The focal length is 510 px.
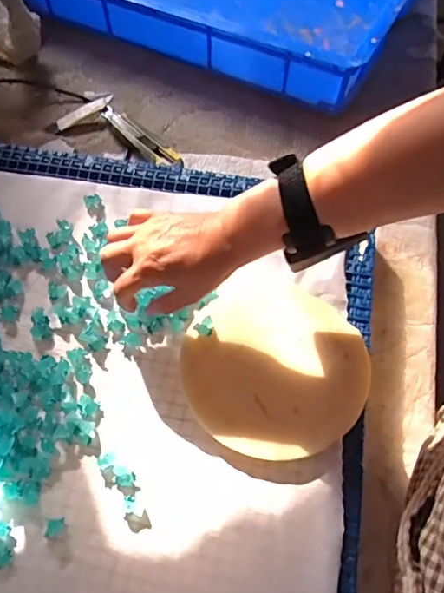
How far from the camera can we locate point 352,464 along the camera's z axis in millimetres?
430

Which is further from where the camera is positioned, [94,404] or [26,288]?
[26,288]

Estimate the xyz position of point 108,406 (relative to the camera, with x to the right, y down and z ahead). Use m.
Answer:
(-0.104, 0.100, 0.453)

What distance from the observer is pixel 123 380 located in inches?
18.43

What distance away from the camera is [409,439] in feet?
1.643

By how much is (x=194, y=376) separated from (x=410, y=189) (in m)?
0.232

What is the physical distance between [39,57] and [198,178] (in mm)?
430

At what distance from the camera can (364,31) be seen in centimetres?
84.2

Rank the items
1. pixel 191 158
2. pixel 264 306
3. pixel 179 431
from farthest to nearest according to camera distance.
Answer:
pixel 191 158
pixel 264 306
pixel 179 431

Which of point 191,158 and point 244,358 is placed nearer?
point 244,358

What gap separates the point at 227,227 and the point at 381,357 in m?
0.246

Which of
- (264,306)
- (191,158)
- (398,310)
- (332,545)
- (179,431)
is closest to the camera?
(332,545)

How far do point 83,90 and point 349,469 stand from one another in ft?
2.177

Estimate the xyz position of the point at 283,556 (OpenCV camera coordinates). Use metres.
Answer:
(0.046, 0.199, 0.391)

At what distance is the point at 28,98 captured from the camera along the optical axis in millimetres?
734

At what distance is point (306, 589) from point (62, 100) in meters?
0.700

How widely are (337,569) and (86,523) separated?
199 mm

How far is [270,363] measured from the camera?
0.466 metres

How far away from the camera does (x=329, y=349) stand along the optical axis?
46.6cm

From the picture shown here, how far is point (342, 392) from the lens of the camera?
444 millimetres

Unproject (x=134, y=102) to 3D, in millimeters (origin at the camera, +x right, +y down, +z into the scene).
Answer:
(-132, -290, 755)

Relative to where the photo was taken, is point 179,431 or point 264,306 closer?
point 179,431

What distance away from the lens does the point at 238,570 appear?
0.389 m
